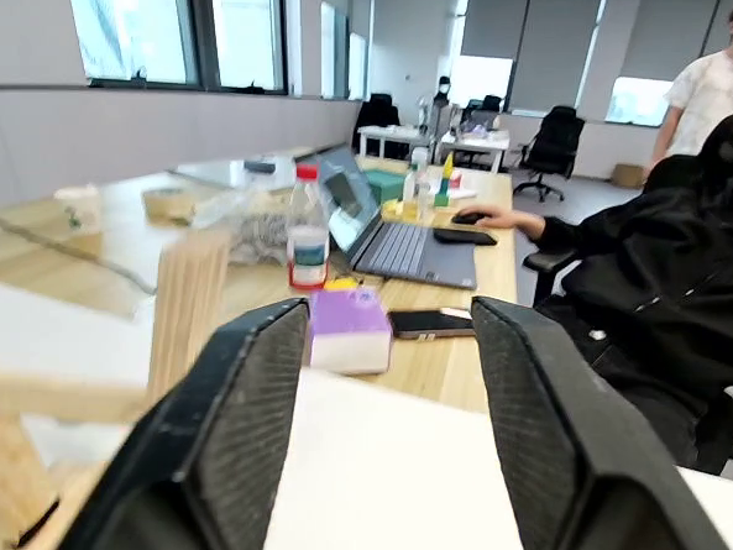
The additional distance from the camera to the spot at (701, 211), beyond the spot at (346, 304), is 35.5 cm.
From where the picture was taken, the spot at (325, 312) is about 51.4 cm away.
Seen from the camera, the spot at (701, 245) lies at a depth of 82.4 cm.
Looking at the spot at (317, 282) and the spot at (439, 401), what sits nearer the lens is the spot at (439, 401).
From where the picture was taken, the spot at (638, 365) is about 79.6 cm away.
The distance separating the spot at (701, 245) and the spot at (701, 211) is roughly 12.3 cm.
